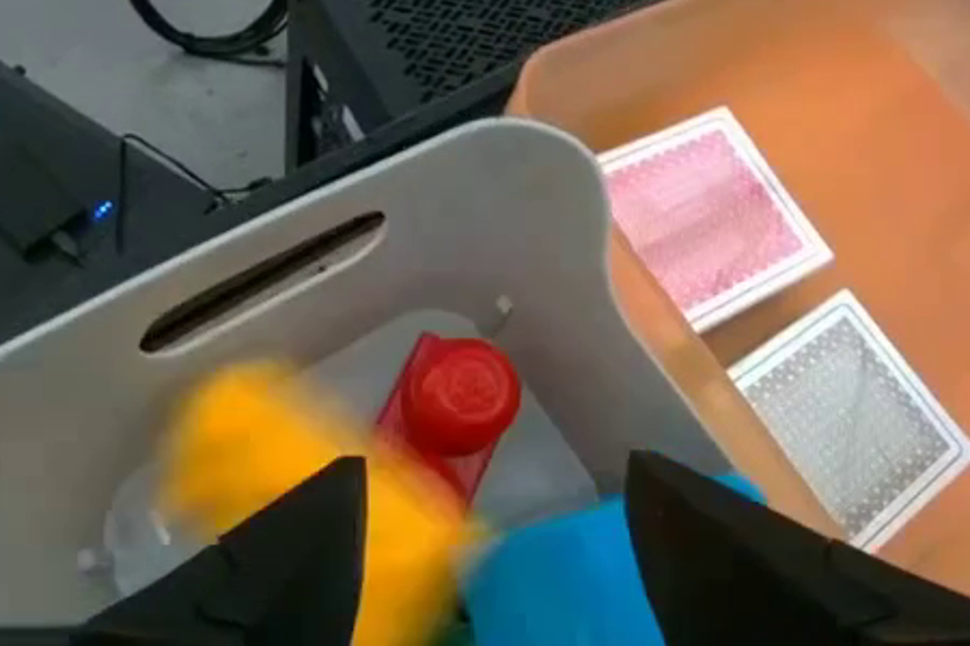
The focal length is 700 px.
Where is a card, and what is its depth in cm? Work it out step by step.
Pixel: (869, 436)
Edges: (784, 332), (922, 505)
Apparent size = √((922 − 784)² + (505 − 332)²) = 221 px
Real size ≈ 6.4 cm
Distance from the camera = focal length × real size ÷ apparent size = 700 × 6.4 ÷ 221 = 20.3 cm
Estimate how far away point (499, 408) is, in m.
0.167
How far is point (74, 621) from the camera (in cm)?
13.5
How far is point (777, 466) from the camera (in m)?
0.152
